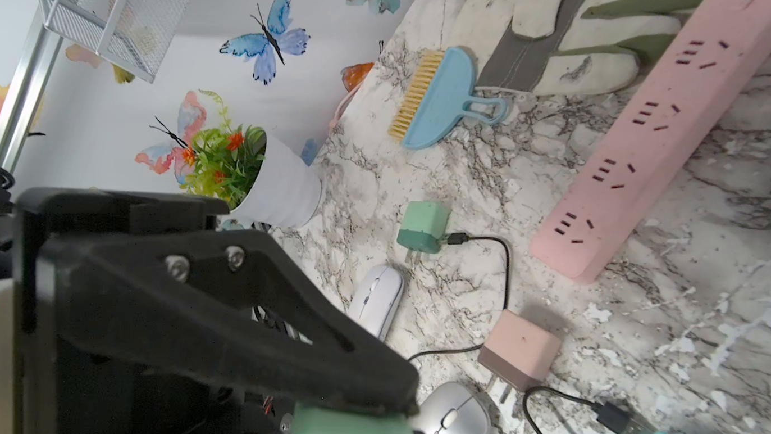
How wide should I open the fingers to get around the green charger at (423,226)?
about 4.5 centimetres

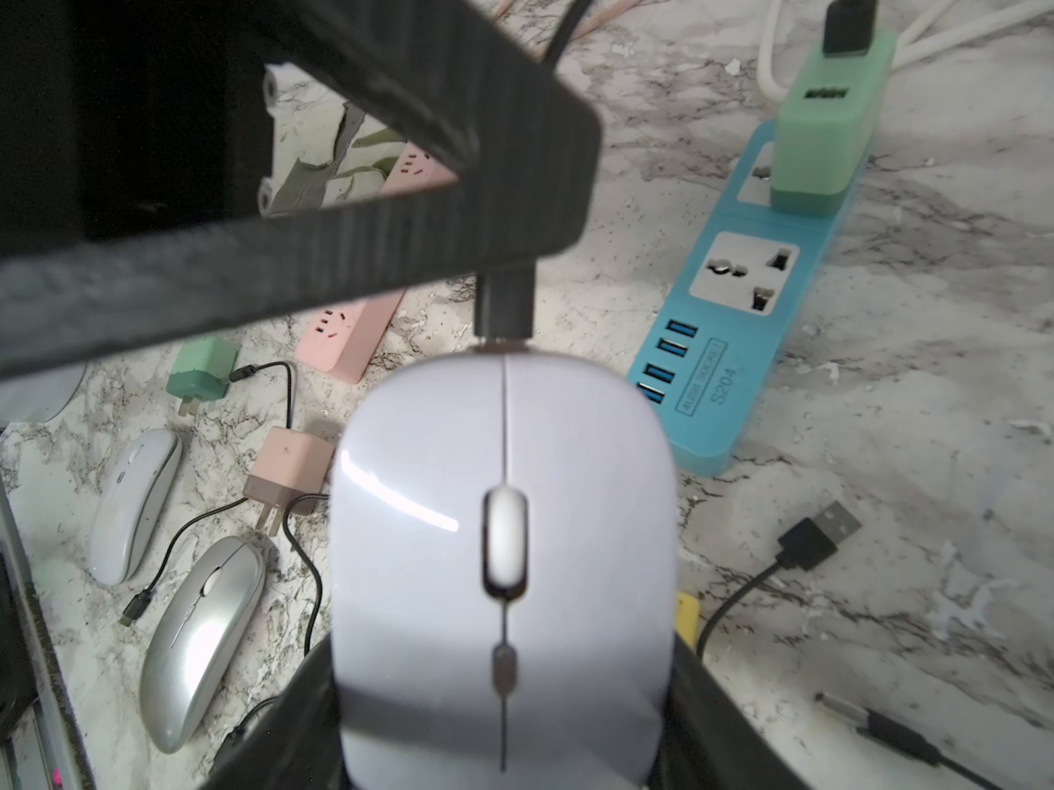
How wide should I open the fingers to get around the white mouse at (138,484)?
about 4.6 centimetres

